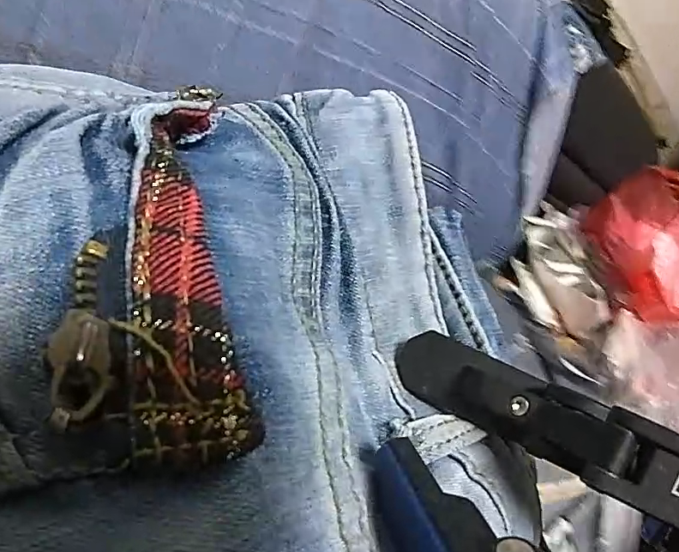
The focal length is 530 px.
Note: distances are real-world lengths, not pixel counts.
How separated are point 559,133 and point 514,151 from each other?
0.307ft

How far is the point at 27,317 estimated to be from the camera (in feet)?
0.252

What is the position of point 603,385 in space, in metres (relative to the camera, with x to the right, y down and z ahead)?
(0.381, 0.145, 0.673)

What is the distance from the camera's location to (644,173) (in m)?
0.789

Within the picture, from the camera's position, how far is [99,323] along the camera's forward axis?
8.0 cm

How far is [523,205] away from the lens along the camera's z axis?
0.766m

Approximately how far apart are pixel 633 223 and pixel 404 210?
75.3cm

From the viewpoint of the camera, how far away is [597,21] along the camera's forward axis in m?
0.783

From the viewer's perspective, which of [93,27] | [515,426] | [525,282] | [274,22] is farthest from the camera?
[525,282]

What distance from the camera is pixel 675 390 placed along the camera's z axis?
65.4cm

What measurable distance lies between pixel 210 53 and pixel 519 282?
55.2 cm

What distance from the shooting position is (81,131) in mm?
102

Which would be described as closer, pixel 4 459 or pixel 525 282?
pixel 4 459

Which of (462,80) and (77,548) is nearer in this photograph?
(77,548)

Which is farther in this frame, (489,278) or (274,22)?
(489,278)

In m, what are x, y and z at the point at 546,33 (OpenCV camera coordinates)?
(0.296, -0.326, 0.630)

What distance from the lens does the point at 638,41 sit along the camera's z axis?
107.3cm

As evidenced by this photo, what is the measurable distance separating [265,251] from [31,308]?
0.196 feet

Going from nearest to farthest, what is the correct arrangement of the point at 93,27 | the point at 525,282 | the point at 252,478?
the point at 252,478 < the point at 93,27 < the point at 525,282

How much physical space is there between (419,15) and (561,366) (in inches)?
18.81

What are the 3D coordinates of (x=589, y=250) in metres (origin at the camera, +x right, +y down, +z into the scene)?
(0.397, -0.044, 0.767)

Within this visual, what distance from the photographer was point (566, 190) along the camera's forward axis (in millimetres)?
849

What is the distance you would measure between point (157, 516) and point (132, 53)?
400 millimetres
